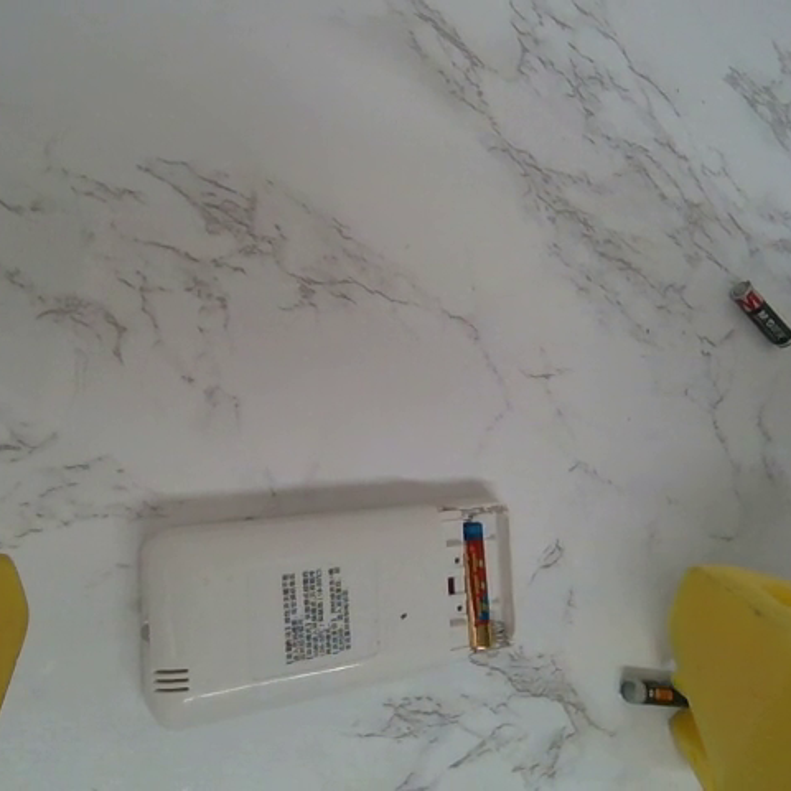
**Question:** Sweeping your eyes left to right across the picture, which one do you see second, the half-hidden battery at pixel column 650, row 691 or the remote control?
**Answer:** the half-hidden battery

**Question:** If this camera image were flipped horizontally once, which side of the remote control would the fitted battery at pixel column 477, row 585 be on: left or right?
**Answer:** left

